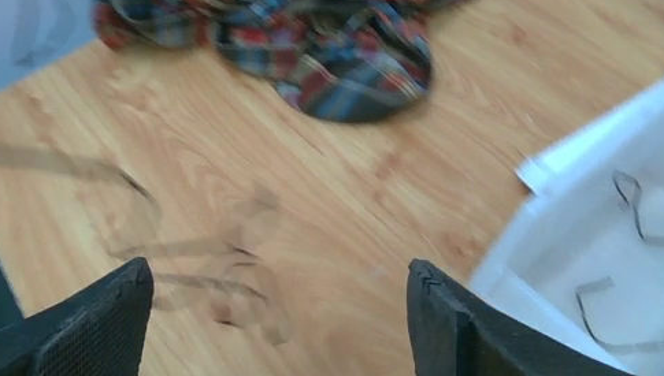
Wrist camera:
The distance between the camera and the surface at x=338, y=182 comes out to 45.5 cm.
The z-distance from the camera to the surface at x=163, y=49 is 56.7 cm.
The distance between the camera and the surface at x=645, y=223 comes out to 40.4 cm.
The real-world distance between the surface at x=270, y=368 and the surface at x=360, y=334 is approximately 6.2 cm.
From the lens, the surface at x=360, y=334 is about 38.1 cm away.
Of the surface at x=270, y=368 and the surface at x=229, y=75, the lower depth value goes to the surface at x=270, y=368.
